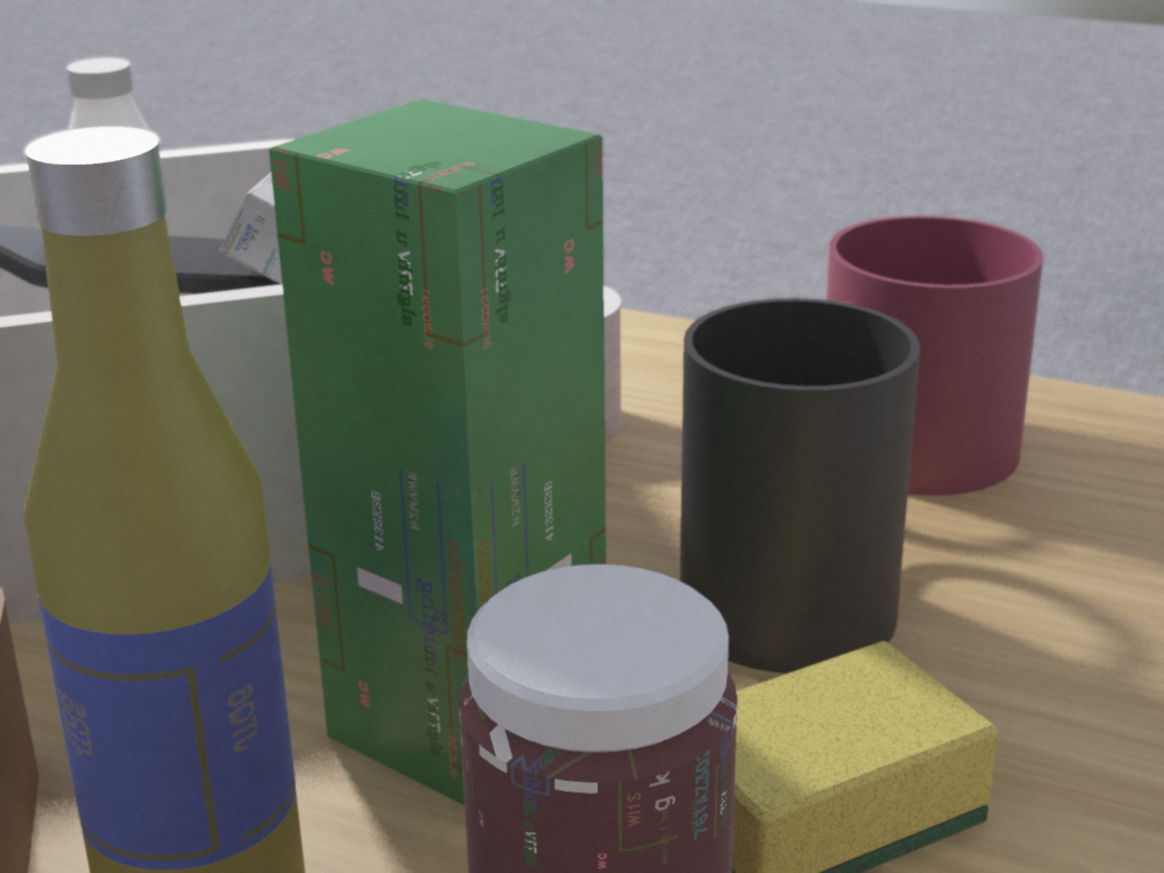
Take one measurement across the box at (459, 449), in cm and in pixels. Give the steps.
True size ≈ 9.4 cm
Endpoints: (301, 466), (604, 435)
Size in pixels = √((604 - 301)² + (466 - 435)²) = 305 px
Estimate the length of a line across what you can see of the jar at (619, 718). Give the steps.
True size ≈ 6.7 cm
Endpoints: (460, 718), (736, 718)
Size in pixels = 736 - 460 = 276 px
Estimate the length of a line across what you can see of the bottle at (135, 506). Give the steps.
True size ≈ 5.9 cm
Endpoints: (24, 520), (262, 492)
Size in pixels = √((262 - 24)² + (520 - 492)²) = 240 px
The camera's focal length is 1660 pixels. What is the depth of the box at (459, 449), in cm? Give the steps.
Depth = focal length · true size / size in pixels = 1660 · 9.4 / 305 = 51.2 cm
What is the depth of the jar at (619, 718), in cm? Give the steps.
Depth = focal length · true size / size in pixels = 1660 · 6.7 / 276 = 40.3 cm
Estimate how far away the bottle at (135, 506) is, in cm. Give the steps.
Depth = focal length · true size / size in pixels = 1660 · 5.9 / 240 = 40.8 cm
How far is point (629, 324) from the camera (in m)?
0.89
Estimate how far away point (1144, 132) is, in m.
3.69
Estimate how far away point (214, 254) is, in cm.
70.5
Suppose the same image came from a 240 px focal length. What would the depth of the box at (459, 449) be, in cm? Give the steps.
Depth = focal length · true size / size in pixels = 240 · 9.4 / 305 = 7.4 cm
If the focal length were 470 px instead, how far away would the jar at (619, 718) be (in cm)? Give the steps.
Depth = focal length · true size / size in pixels = 470 · 6.7 / 276 = 11.4 cm
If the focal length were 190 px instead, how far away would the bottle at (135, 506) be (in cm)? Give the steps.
Depth = focal length · true size / size in pixels = 190 · 5.9 / 240 = 4.7 cm
